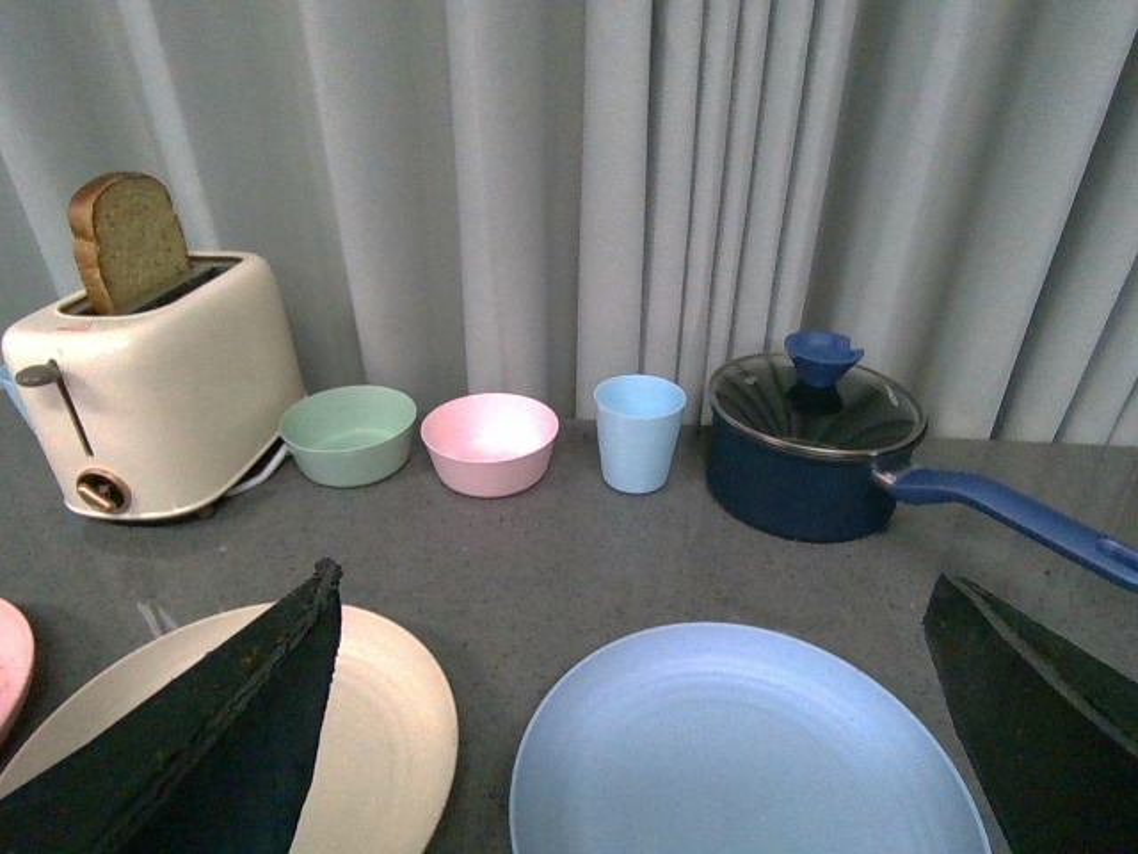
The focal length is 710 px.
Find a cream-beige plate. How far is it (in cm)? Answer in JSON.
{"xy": [388, 739], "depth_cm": 37.8}
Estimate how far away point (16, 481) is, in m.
0.60
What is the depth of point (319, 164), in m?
0.61
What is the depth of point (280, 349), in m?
0.63
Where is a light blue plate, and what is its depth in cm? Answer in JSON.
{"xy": [697, 737], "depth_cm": 39.0}
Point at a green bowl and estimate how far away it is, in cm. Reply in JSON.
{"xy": [345, 435], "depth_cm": 65.6}
